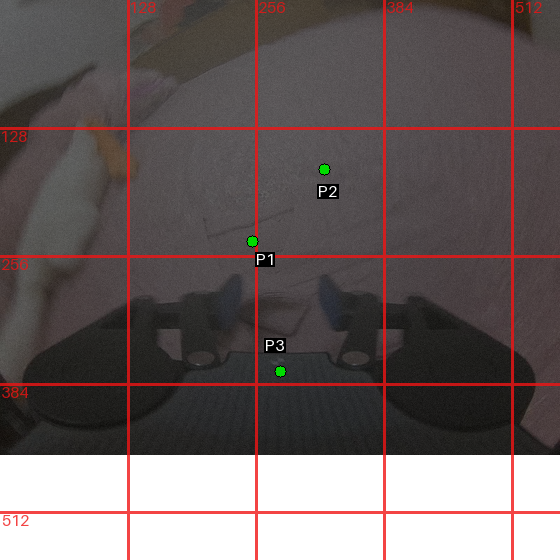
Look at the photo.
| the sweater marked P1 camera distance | 33 cm. |
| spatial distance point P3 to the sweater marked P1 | 28 cm. |
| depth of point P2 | 36 cm. |
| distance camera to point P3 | 5 cm. |
